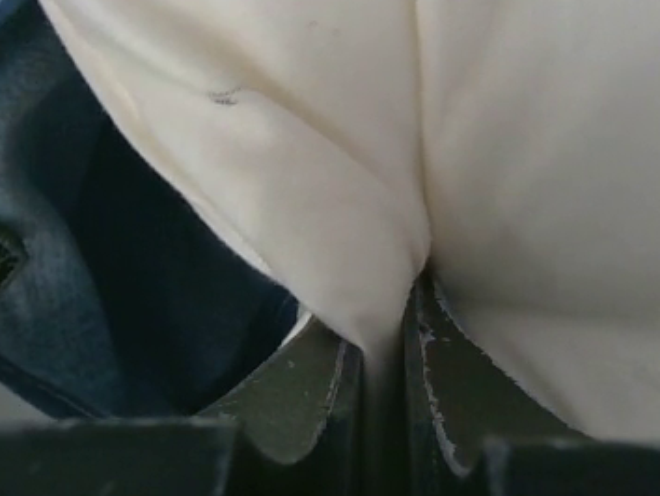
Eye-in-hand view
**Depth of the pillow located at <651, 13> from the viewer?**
5.1 inches.

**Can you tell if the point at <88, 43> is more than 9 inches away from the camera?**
No.

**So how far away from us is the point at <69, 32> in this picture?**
5.1 inches.

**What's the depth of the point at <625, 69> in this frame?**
5.3 inches.

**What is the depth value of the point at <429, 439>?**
2.8 inches.

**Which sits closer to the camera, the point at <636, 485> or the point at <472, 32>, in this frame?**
The point at <636, 485>.

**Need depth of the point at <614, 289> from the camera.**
6.0 inches.

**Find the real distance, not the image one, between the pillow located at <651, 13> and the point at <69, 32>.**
4.2 inches.

